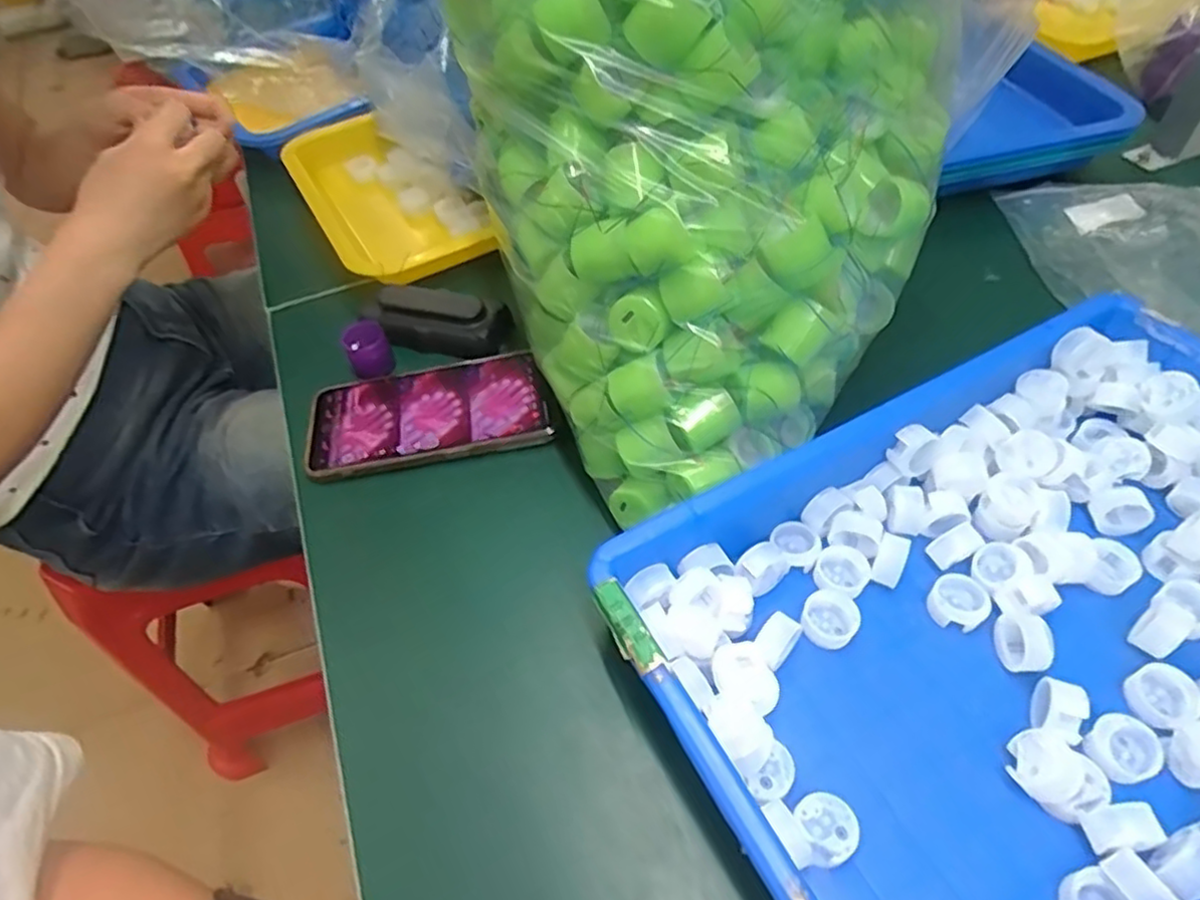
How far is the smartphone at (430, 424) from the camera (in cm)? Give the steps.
Edge pixels: (306, 443), (551, 397)
True size across the line of sight ≈ 16.6 cm
Apparent size = √((551 - 306)² + (443 - 397)²) = 249 px
Focal length ≈ 690 px
Distance from the camera = focal length × true size / apparent size = 690 × 16.6 / 249 = 46.0 cm
